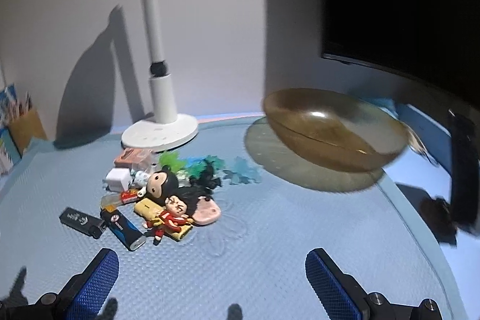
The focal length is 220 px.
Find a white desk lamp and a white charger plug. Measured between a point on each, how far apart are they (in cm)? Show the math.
White desk lamp: pixel (161, 125), depth ≈ 43.4 cm
White charger plug: pixel (116, 179), depth ≈ 29.3 cm
Gap in the image plane ≈ 11.7 cm
Depth gap = 43.4 - 29.3 = 14.1 cm
Distance = sqrt(gap in the image plane^2 + depth gap^2) = sqrt(11.7^2 + 14.1^2) = 18.3 cm
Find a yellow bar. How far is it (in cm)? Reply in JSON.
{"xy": [147, 208], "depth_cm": 26.4}
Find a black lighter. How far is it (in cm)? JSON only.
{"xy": [82, 222], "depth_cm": 25.1}
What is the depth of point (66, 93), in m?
0.442
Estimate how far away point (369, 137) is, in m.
0.362
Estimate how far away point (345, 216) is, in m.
0.243
